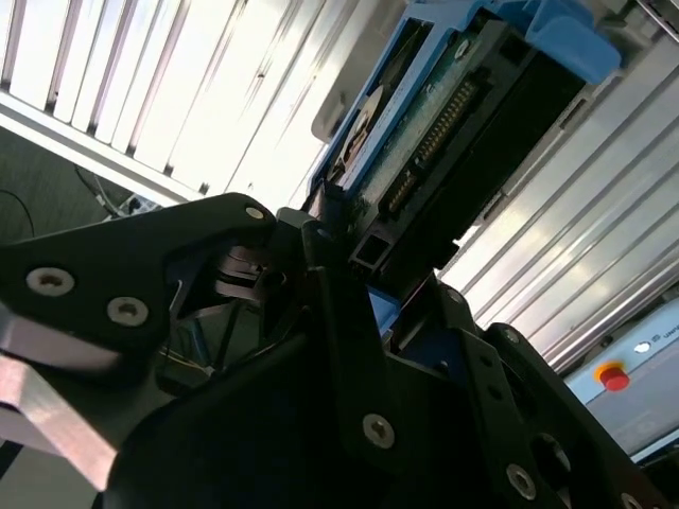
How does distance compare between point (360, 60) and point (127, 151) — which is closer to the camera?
point (360, 60)

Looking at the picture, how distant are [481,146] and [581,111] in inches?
13.88

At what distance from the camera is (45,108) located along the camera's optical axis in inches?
15.82

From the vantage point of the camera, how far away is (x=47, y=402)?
66 millimetres

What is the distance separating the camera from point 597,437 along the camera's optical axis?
3.81 inches

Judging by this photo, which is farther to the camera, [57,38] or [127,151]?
[127,151]

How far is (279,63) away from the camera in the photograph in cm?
37.8

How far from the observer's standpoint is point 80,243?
0.257 feet

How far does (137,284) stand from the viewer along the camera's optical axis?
7.7cm

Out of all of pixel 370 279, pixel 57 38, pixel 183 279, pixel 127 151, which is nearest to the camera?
pixel 183 279

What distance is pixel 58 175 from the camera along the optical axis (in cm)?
132.8

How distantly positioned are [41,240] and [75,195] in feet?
5.020

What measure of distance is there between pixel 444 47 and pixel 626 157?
39.3 centimetres

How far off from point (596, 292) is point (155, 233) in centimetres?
55.0

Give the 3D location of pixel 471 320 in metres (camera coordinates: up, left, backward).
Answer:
(-0.020, -0.039, -0.124)

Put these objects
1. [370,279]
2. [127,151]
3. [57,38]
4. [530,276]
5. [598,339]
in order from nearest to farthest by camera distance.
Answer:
1. [370,279]
2. [57,38]
3. [127,151]
4. [530,276]
5. [598,339]

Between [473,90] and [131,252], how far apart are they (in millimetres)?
86

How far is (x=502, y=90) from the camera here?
0.100 m

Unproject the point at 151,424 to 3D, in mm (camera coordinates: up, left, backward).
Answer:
(-25, 27, -60)

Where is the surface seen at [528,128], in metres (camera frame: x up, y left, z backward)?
(0.030, -0.047, -0.103)

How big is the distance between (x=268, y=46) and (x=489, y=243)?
1.008 ft

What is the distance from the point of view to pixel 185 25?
1.186 feet

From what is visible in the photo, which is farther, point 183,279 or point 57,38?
point 57,38
